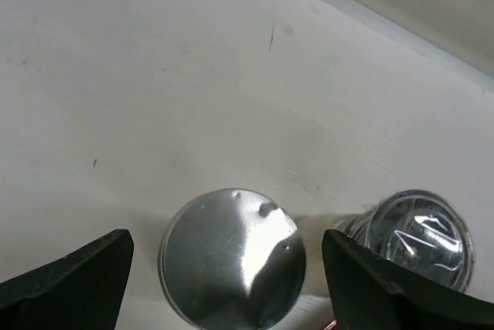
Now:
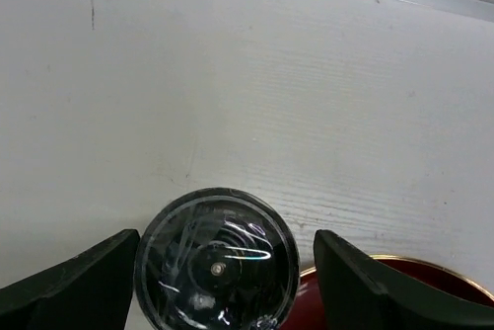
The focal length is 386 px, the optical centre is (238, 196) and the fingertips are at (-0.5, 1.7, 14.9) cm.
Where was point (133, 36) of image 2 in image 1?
[298, 66]
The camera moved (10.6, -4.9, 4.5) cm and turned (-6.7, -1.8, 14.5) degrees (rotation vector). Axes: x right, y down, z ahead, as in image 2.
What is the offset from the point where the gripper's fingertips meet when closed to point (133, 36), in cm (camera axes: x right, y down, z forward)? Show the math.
Same point in image 1: (298, 66)
Lens distortion: small
Without the rotation = (298, 66) rotated by (6.7, 1.8, -14.5) degrees = (271, 0)
Disparity in x = 271 − 133 = 138 px
Pixels from centre = 271 − 238 = 33 px
Depth = (focal length × move right − pixels from centre × move ahead) / disparity = (386 × 10.6 − 33 × 4.5) / 138 = (4091.6 − 148.5) / 138 = 3943.1 / 138 = 28.6 cm
Right of the camera = (x − centre x) × depth / focal length = (133 − 238) × 28.6 / 386 = -7.8 cm
Down from the camera = (y − centre y) × depth / focal length = (36 − 196) × 28.6 / 386 = -11.9 cm
From the fingertips = (right, down, depth) − fingertips = (-7.8, -11.9, 28.6) − (-0.5, 1.7, 14.9) = (-7.3, -13.6, 13.7) cm
If I closed now, would that point be between the fingertips? no
